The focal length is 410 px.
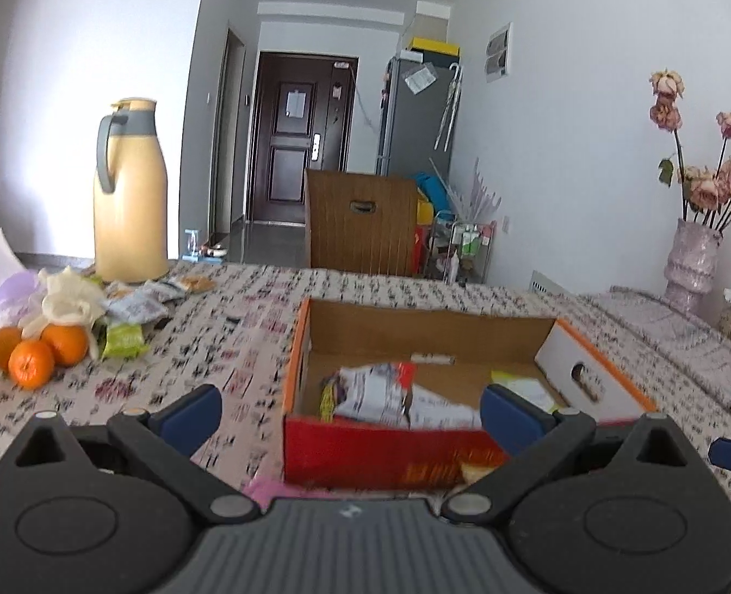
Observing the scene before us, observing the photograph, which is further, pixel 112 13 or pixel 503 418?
pixel 112 13

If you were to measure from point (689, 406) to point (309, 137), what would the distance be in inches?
186.16

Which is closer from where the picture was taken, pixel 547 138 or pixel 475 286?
pixel 475 286

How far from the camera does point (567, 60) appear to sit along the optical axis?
4.549 ft

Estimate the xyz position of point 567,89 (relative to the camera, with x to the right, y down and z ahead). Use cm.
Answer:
(87.0, -87.8, 142.2)

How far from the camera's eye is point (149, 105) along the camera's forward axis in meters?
0.553

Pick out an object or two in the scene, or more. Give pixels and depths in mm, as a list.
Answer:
- oranges [37, 353]: 305 mm
- yellow jug [130, 192]: 556 mm

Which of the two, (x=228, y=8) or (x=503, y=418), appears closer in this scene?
(x=503, y=418)

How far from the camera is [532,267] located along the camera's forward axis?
1.754 meters

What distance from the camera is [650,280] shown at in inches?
39.38

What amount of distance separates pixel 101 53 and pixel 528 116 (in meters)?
2.856

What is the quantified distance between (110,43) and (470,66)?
2.667 metres

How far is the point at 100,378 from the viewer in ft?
1.165

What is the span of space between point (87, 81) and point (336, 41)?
9.733 ft

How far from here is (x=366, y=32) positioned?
4.074 meters

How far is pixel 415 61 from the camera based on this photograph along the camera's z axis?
9.138 ft

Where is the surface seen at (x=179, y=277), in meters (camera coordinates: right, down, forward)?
(-0.315, -0.032, 0.639)

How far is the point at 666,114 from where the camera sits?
59.0 centimetres
